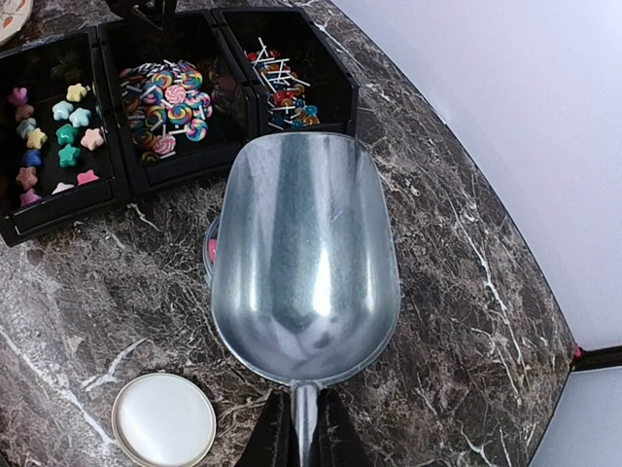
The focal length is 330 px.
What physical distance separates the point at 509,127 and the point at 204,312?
0.506m

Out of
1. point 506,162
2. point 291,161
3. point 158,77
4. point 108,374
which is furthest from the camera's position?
point 506,162

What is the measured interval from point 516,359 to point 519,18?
0.493 m

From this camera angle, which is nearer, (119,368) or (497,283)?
(119,368)

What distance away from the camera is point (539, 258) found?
0.498 metres

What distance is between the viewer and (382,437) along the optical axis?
28.9cm

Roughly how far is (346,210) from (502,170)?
0.491 meters

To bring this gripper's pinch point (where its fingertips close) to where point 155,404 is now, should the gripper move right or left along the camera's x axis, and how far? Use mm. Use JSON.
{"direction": "left", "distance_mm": 119}

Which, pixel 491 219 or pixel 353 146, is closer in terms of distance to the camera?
pixel 353 146

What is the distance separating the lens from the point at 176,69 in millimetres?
325

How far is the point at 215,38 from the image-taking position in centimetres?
28.6

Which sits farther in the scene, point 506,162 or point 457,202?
point 506,162

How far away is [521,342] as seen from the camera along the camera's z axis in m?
0.407

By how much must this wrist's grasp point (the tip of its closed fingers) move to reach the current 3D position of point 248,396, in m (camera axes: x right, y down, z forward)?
(-0.047, 0.088, 0.167)

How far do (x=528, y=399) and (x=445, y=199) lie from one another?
13.10 inches

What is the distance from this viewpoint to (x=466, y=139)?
513 millimetres

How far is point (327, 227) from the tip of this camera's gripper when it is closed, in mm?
65

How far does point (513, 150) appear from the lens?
45.4 centimetres

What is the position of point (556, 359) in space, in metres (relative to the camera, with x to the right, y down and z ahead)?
(0.441, 0.217, 0.432)

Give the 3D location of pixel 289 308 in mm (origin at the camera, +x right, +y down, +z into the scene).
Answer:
(-4, 26, 114)

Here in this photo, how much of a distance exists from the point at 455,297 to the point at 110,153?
40.1 cm

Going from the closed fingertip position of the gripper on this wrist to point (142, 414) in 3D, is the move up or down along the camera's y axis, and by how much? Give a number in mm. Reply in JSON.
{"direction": "down", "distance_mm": 94}

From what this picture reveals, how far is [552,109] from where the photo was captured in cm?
37.2

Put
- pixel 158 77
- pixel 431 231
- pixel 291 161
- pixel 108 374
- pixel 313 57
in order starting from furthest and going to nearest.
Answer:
pixel 431 231 → pixel 313 57 → pixel 158 77 → pixel 108 374 → pixel 291 161

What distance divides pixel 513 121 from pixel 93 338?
604 mm

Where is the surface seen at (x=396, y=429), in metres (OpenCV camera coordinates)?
(0.098, 0.203, 0.297)

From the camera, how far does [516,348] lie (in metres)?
0.400
